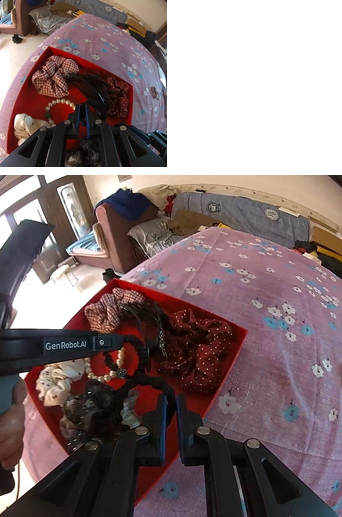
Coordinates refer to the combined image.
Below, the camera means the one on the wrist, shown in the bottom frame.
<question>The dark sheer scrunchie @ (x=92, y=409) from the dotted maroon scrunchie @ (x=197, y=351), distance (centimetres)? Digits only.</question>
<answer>12.1</answer>
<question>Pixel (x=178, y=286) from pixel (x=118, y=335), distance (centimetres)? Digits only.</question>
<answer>17.3</answer>
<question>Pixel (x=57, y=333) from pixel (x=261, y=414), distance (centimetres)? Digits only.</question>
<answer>20.3</answer>
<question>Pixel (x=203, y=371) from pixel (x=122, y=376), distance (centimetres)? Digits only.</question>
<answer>9.2</answer>
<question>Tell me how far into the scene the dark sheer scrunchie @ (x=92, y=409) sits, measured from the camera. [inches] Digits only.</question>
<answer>4.9</answer>
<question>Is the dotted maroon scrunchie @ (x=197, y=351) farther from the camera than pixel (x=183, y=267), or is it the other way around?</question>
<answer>pixel (x=183, y=267)</answer>
